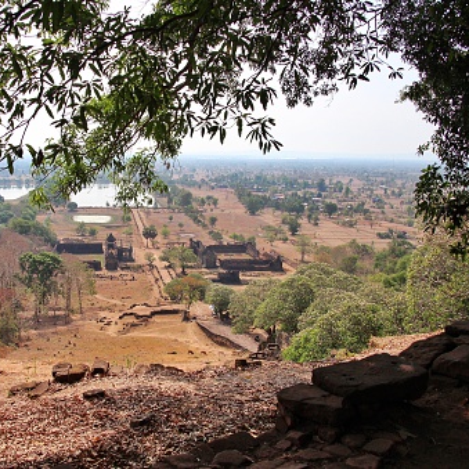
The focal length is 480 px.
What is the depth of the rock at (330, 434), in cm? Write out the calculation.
Edges: (317, 434), (341, 434)
Real size ≈ 17.8 cm
Size in the image = 341 − 317 = 24 px
Distance from the camera = focal length × real size / size in the image = 480 × 17.8 / 24 = 356.0 cm
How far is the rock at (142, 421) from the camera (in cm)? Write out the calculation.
Edges: (129, 424), (155, 417)
Real size ≈ 26.1 cm
Size in the image = √((155 − 129)² + (424 − 417)²) = 27 px
Distance from the camera = focal length × real size / size in the image = 480 × 26.1 / 27 = 464.0 cm
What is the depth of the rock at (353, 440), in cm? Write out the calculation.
Edges: (341, 440), (366, 440)
Real size ≈ 17.9 cm
Size in the image = 366 − 341 = 25 px
Distance from the camera = focal length × real size / size in the image = 480 × 17.9 / 25 = 343.7 cm
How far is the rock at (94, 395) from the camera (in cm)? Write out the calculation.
Edges: (82, 396), (106, 393)
Real size ≈ 29.9 cm
Size in the image = √((106 − 82)² + (396 − 393)²) = 24 px
Distance from the camera = focal length × real size / size in the image = 480 × 29.9 / 24 = 598.0 cm
